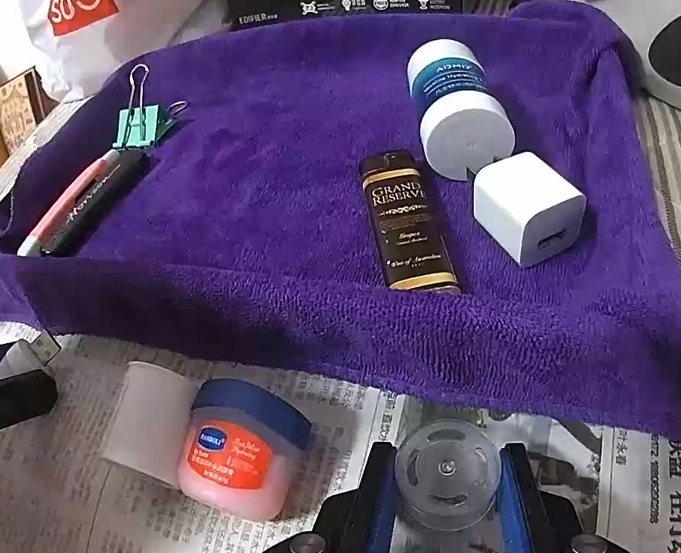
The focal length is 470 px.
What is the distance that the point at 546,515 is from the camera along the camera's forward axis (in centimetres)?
7.5

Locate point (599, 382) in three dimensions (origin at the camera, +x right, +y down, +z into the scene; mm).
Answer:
(64, 26, 100)

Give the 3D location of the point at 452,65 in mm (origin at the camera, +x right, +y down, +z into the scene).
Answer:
(44, -93, 184)

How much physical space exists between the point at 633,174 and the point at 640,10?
135 mm

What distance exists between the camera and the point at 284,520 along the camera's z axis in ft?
0.393

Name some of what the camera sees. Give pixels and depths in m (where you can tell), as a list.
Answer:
- pink Vaseline jar [238,455]: 0.116 m
- white box [148,410]: 0.126 m
- white charger cube [529,214]: 0.132 m
- clear round cap [447,474]
- blue-and-white bottle [455,108]: 0.162 m

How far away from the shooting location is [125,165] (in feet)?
0.804

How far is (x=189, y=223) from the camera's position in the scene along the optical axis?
20.8 centimetres

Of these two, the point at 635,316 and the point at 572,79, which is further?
the point at 572,79

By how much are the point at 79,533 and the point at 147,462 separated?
54 millimetres

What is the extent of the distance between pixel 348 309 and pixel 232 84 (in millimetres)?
239

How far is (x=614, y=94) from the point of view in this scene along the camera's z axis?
164mm

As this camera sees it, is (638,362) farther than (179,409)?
No

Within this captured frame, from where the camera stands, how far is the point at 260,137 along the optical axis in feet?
0.793

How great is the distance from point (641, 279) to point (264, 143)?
192 mm

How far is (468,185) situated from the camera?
0.181m

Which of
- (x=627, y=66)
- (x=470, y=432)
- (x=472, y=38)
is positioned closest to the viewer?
(x=470, y=432)

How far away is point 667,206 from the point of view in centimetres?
16.2
